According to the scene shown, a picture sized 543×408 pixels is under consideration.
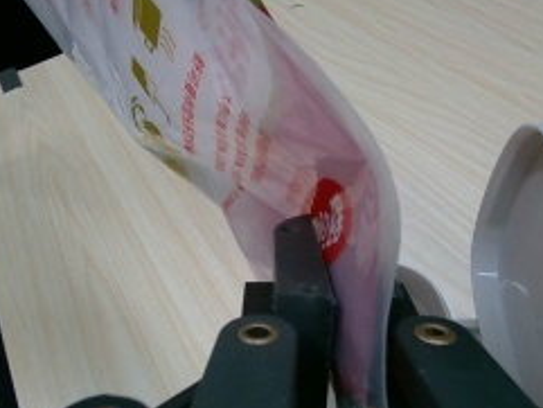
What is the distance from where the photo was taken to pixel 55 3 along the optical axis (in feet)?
0.556

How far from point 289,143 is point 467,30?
1.382 ft

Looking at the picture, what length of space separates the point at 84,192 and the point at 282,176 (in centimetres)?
30.0

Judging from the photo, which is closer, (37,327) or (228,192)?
(228,192)

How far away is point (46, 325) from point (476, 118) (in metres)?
0.350

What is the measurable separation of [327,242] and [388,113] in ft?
1.084

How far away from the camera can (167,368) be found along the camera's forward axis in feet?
0.924

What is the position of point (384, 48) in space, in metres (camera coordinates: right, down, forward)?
(0.108, -0.148, 0.472)

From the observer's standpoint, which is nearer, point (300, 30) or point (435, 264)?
point (435, 264)

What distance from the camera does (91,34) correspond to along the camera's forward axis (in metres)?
0.168

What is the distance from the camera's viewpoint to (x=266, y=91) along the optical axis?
12.1 centimetres

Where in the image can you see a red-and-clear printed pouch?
(251, 100)

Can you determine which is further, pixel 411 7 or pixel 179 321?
pixel 411 7

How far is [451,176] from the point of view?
350 mm

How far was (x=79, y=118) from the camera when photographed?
0.468 meters

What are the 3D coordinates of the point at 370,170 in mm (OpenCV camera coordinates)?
(18, -6, 87)

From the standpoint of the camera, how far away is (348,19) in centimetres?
51.9

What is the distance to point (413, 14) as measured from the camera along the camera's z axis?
50.6cm
